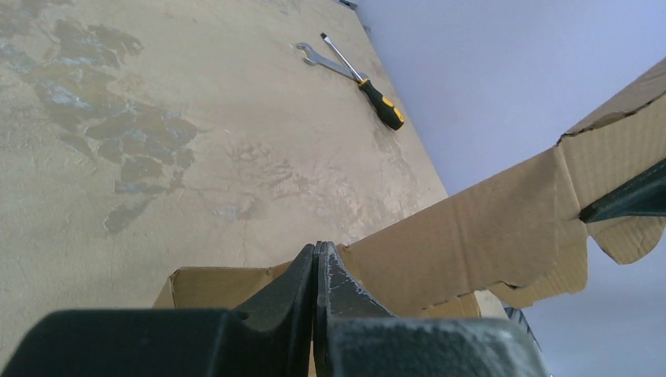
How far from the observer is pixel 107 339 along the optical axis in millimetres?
33

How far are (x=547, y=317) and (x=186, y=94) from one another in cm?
74.2

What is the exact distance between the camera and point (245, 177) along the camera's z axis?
0.312 metres

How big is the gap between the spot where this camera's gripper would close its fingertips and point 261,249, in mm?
158

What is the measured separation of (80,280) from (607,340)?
795mm

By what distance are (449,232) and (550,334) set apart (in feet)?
2.198

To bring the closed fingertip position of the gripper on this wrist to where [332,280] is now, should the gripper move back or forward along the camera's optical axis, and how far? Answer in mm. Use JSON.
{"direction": "back", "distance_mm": 46}

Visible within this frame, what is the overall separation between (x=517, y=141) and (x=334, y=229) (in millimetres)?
444

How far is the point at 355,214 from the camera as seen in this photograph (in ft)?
1.359

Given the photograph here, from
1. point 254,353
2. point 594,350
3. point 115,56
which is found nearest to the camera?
point 254,353

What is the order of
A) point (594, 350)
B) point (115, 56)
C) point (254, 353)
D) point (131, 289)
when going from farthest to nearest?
point (594, 350), point (115, 56), point (131, 289), point (254, 353)

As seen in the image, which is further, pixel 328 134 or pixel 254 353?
pixel 328 134

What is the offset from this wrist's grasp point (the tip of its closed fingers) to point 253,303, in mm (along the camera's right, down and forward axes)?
(-14, 4, -63)

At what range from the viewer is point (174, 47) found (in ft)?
1.025

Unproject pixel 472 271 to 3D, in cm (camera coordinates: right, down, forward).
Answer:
(6.7, 4.1, 16.8)

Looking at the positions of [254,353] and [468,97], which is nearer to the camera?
[254,353]

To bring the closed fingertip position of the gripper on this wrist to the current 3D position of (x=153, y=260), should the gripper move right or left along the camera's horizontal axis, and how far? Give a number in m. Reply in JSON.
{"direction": "left", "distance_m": 0.115}

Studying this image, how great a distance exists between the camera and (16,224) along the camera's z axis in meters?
0.181

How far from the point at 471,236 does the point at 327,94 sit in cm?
36.2

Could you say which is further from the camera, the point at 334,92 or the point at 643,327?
the point at 643,327

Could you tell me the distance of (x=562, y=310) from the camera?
25.41 inches

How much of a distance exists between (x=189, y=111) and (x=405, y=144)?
0.410 meters

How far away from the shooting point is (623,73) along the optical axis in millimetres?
529

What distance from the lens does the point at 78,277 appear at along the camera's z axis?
19.1cm

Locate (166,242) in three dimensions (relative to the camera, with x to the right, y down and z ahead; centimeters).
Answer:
(-11.9, 3.7, 23.6)

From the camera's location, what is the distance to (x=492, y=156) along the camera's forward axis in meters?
0.657

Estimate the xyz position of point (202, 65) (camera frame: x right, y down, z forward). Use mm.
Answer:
(-132, -121, 329)
